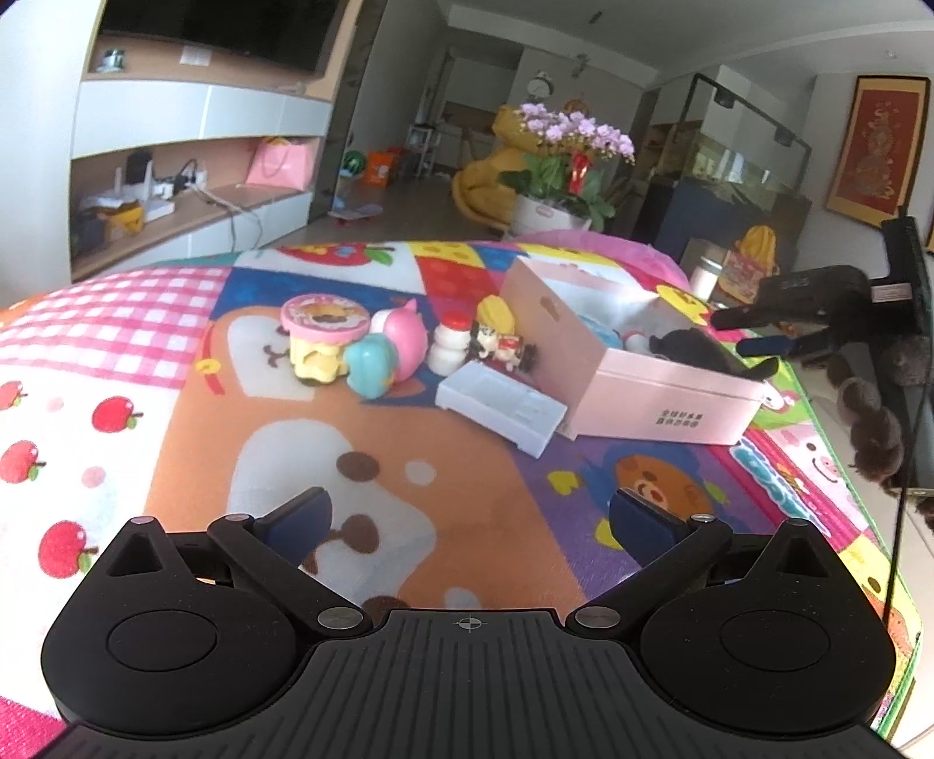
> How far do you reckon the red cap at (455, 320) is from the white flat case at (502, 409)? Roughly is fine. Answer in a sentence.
As the crow flies, the red cap to the white flat case is 7 centimeters.
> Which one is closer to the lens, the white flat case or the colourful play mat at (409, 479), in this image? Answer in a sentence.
Out of the white flat case and the colourful play mat, closest to the camera is the colourful play mat.
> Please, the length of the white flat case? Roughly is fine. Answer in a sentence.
Taking its longest dimension, the white flat case measures about 8 centimeters.
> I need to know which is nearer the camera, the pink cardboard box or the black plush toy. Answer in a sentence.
In the comparison between the pink cardboard box and the black plush toy, the closer to the camera is the pink cardboard box.
